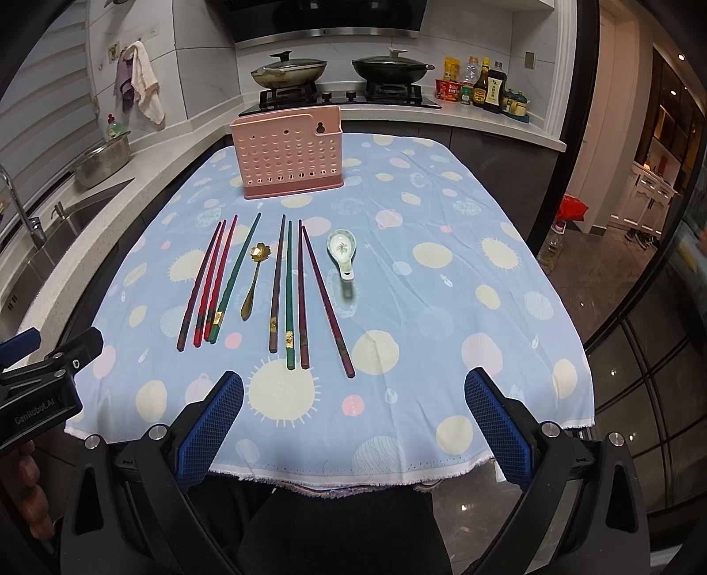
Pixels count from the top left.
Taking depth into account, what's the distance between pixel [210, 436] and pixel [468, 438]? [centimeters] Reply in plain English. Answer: distance from pixel [210, 436] to pixel [468, 438] is roughly 20.9 centimeters
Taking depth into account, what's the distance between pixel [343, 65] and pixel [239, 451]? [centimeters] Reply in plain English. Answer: distance from pixel [343, 65] to pixel [239, 451] is roughly 152.5 centimeters
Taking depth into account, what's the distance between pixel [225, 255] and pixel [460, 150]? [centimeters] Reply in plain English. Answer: distance from pixel [225, 255] to pixel [460, 150] is roughly 88.8 centimeters
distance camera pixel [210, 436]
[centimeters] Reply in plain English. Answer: The depth of pixel [210, 436] is 7.6 centimeters.
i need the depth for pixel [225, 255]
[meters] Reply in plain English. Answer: The depth of pixel [225, 255] is 0.348 meters.
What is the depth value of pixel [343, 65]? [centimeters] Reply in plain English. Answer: Along the camera's viewing axis, pixel [343, 65] is 100.4 centimeters out.
